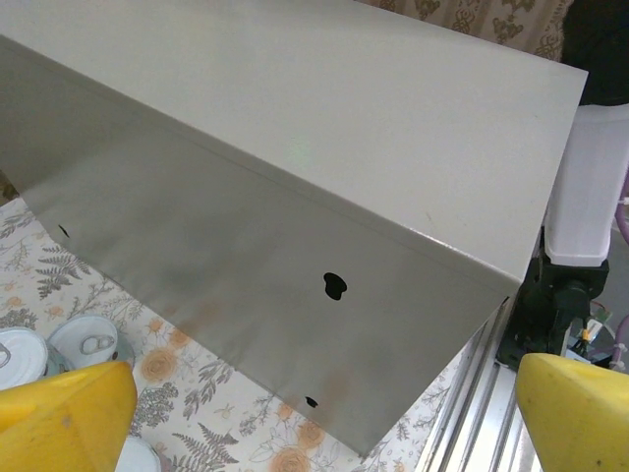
Prompt: nearer the camera? pixel (166, 57) or pixel (54, 145)
Response: It's pixel (166, 57).

Prompt: how much deeper in the frame is pixel (581, 131) than pixel (185, 110)
Give it in mm.
Response: Pixel (581, 131) is 122 mm farther back.

Prompt: How far does the camera sit from pixel (470, 413)? Give it in mm.
Response: It's about 448 mm away.

Prompt: Guess how far pixel (350, 300) is from the lens. Give it in mm.
Response: Roughly 216 mm.

Prompt: If I'm looking through this camera, how far away is pixel (349, 417)? Give it in mm.
Response: It's roughly 350 mm from the lens.

Prompt: Kindly provide the distance between pixel (54, 145) and pixel (470, 413). Give it in mm.
Response: About 507 mm.

